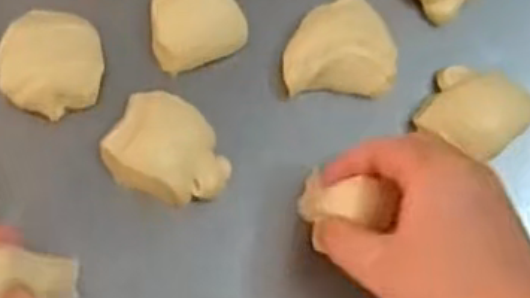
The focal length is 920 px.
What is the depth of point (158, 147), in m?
0.53
